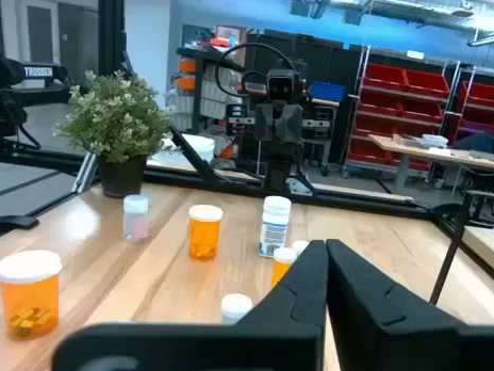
Fingertips to the small orange bottle near <284, 254>: how far?
(a) 17.6 cm (b) 29.3 cm
b
To line the hand up with the white cap near <27, 267>, how far left or right, and how far up or down?
(a) right: 23.4 cm, down: 10.4 cm (b) right: 23.4 cm, up: 10.4 cm (c) left: 23.4 cm, up: 10.4 cm (d) left: 23.4 cm, down: 10.4 cm
d
Along the direction of approach, how far does the white cap near <27, 267> lie ahead of the tips?
(a) 15.4 cm (b) 22.3 cm
a
